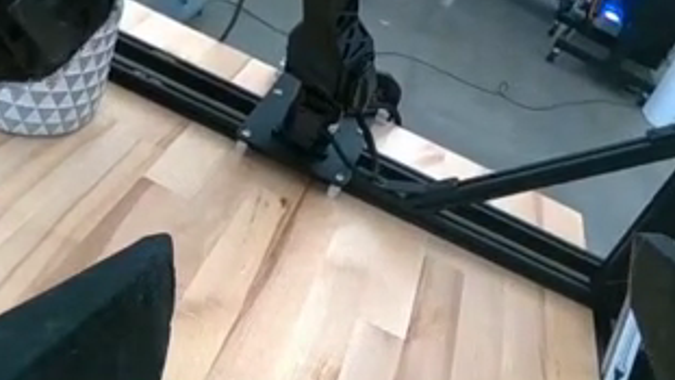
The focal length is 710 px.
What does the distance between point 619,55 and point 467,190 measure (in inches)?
145.78

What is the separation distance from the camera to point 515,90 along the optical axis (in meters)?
3.495

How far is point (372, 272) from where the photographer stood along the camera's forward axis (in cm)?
67.4

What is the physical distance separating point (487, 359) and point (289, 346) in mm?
189

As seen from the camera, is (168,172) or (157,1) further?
(157,1)

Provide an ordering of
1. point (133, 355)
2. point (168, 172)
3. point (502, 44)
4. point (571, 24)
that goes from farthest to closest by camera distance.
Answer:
point (571, 24), point (502, 44), point (168, 172), point (133, 355)

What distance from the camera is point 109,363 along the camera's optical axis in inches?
3.30

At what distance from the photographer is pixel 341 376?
0.566 m

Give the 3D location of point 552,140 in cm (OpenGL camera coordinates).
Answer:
(98.0, 23.0, -318.4)

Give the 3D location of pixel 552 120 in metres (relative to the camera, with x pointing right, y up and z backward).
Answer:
(1.039, 0.338, -3.370)

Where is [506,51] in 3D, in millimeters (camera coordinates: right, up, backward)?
(948, 779, -3884)

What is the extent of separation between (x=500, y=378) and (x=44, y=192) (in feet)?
1.400

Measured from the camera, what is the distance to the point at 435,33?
3.670 meters

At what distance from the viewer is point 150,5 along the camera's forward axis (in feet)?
8.618

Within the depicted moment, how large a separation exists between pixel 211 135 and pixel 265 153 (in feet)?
0.200

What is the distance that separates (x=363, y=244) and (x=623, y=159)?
262mm

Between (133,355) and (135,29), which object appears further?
(135,29)

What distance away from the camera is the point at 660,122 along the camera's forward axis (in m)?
3.703

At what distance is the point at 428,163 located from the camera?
0.861 metres

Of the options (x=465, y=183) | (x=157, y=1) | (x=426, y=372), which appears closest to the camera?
(x=426, y=372)

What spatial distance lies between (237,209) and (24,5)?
39.5 centimetres

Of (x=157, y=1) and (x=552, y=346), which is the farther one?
(x=157, y=1)

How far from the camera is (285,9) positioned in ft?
10.322
